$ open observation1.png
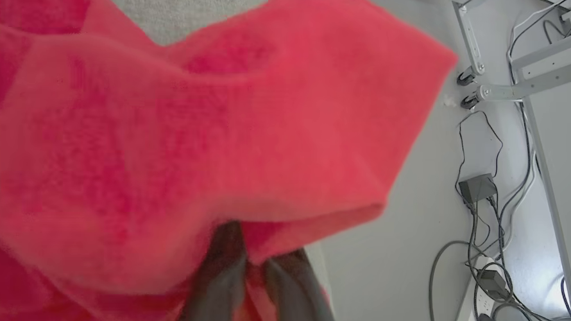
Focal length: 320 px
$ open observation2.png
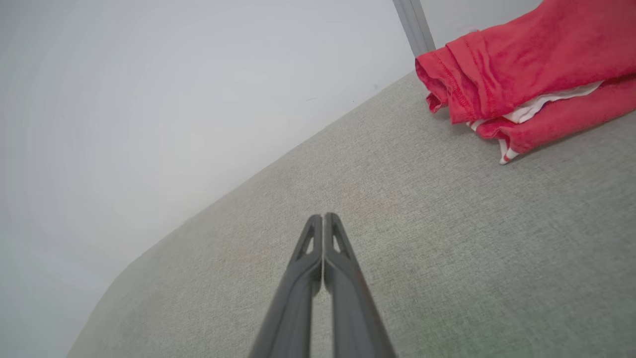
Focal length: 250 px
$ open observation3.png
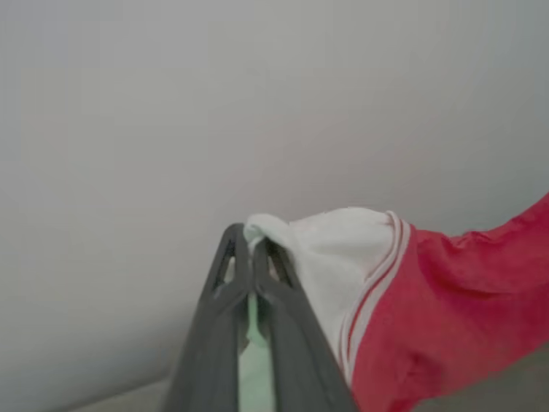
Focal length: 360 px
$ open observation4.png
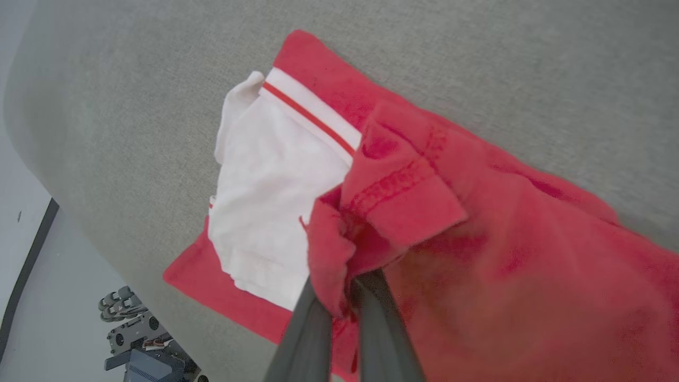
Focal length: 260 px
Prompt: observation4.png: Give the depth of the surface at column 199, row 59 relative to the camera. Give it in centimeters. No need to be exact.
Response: 20cm

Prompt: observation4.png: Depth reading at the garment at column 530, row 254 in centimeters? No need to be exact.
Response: 11cm

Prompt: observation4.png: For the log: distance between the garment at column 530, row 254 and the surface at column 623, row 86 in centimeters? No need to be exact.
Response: 10cm

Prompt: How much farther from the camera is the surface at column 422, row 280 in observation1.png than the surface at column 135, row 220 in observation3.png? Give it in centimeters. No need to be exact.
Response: 36cm

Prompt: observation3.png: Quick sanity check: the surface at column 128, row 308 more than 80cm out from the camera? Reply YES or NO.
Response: NO

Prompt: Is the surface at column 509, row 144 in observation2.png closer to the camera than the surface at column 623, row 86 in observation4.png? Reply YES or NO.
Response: NO

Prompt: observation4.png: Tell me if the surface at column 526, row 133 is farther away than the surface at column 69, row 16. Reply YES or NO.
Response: NO

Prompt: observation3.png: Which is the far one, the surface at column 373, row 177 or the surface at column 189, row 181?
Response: The surface at column 373, row 177

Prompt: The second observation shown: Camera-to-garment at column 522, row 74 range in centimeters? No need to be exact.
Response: 20cm

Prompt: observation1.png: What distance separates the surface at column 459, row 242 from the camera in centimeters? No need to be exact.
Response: 79cm

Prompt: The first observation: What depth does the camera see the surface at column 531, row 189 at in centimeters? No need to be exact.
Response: 96cm

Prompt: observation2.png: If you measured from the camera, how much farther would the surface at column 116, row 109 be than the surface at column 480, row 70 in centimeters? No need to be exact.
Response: 34cm

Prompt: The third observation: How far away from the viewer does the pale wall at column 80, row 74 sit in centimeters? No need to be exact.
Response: 28cm

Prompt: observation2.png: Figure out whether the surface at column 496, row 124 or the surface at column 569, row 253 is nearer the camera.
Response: The surface at column 569, row 253

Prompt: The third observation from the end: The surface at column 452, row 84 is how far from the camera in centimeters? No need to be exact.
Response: 23cm

